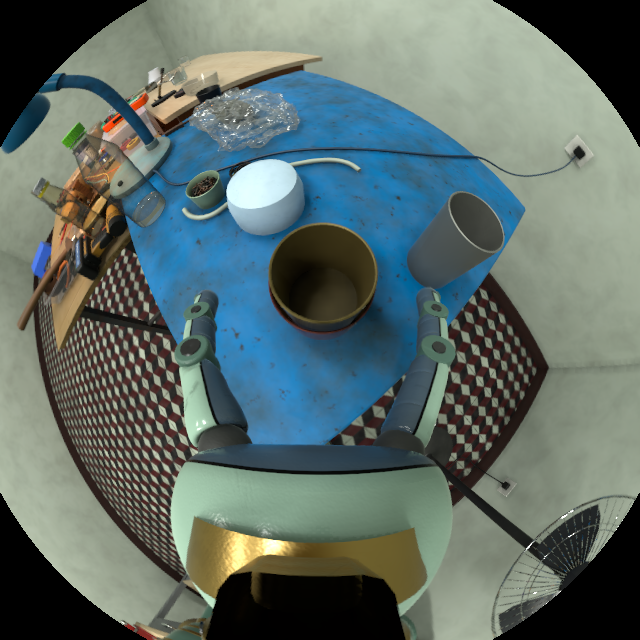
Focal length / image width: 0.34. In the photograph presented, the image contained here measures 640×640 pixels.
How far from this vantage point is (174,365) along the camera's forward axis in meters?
0.983

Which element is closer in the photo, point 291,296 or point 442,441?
point 291,296

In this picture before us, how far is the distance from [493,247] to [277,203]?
23.0cm

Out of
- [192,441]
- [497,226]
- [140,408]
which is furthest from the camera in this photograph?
[140,408]

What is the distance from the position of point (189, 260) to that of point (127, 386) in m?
1.349

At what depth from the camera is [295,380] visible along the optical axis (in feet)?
0.764

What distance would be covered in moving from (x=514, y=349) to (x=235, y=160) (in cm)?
157.9

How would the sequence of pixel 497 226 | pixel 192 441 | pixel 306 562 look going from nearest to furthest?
pixel 306 562, pixel 192 441, pixel 497 226

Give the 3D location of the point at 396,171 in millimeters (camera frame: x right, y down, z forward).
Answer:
(122, -237, 279)

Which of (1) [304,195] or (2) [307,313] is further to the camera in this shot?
(1) [304,195]

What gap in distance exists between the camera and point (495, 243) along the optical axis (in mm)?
154

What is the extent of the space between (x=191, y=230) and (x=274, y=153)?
0.604 ft

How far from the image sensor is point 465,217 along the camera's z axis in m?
0.181

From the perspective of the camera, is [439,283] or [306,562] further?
[439,283]

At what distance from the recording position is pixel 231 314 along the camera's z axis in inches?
9.66

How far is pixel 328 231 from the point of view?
0.169 meters

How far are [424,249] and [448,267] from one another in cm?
3.2

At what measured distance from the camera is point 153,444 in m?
0.904

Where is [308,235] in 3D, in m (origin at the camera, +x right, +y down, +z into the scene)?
(-0.010, -0.070, 0.173)

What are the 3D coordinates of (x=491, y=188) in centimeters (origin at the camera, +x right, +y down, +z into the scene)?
(33.6, -25.8, 28.0)

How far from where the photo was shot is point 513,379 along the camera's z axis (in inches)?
37.02

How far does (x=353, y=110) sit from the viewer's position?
0.314 metres

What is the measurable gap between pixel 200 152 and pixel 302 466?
505 millimetres
